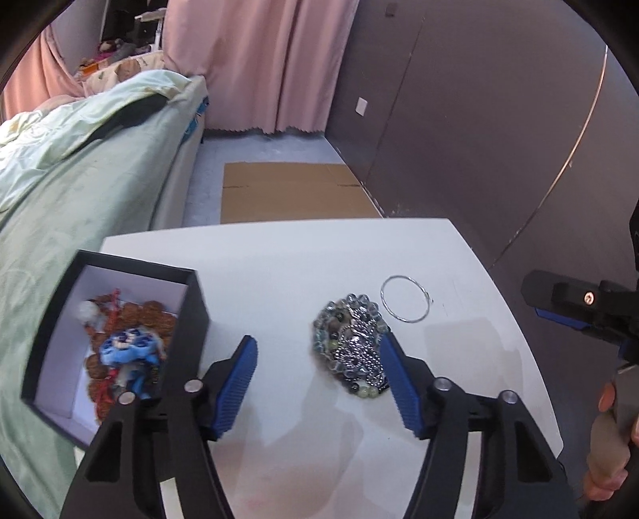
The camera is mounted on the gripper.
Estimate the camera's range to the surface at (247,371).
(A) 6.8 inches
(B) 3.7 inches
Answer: (B)
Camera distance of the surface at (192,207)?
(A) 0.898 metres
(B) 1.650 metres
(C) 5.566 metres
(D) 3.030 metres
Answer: (A)
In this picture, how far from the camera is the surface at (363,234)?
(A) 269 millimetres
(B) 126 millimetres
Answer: (A)
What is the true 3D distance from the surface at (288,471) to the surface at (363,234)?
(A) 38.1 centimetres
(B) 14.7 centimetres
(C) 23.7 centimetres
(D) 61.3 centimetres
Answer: (C)
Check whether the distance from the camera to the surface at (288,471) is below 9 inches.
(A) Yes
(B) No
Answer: (A)
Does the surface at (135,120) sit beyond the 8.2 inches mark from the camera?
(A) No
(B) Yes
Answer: (B)
